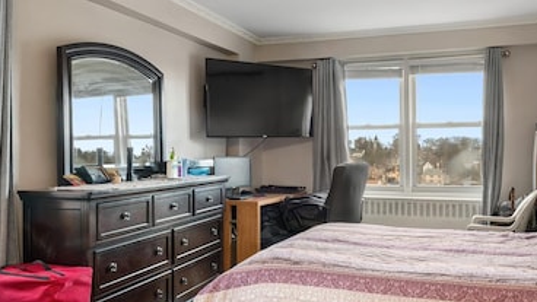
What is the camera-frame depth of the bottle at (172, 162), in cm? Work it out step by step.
Opposite edges: (173, 147), (172, 178)
Actual span across the line of sight ≈ 24.8 cm
Span in the image = √((173 - 172)² + (178 - 147)²) = 31 px
Focal length ≈ 490 px
Depth = focal length × actual span / span in the image = 490 × 24.8 / 31 = 392.0 cm
